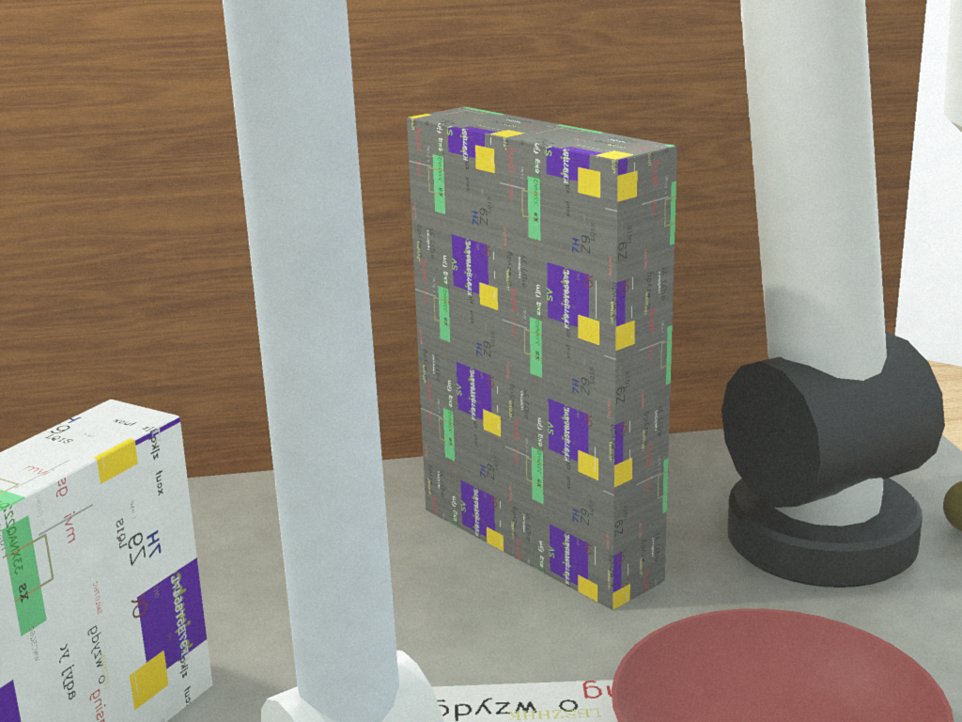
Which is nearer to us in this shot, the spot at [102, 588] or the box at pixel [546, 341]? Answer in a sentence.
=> The closer one is the spot at [102, 588].
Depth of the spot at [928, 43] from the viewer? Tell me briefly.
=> Maybe 337.1 cm.
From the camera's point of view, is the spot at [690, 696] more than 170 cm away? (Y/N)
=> N.
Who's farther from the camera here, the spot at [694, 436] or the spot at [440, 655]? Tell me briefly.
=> The spot at [694, 436], I'd say.
